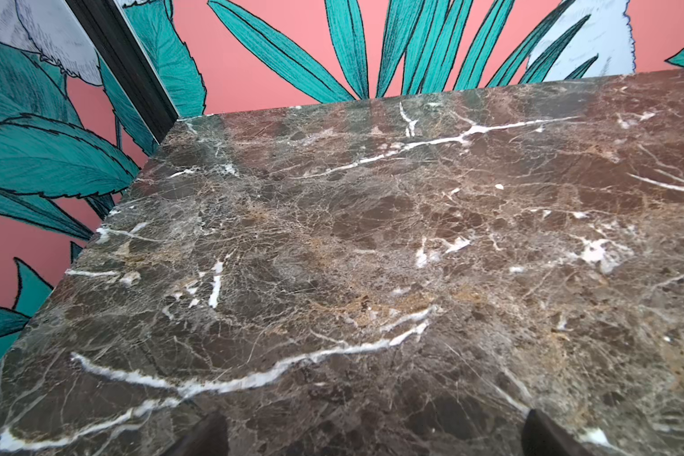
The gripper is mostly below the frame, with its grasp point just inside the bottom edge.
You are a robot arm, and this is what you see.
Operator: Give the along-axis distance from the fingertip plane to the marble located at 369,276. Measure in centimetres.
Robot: 12.1 centimetres
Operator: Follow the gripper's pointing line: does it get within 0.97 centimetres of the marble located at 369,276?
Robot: No
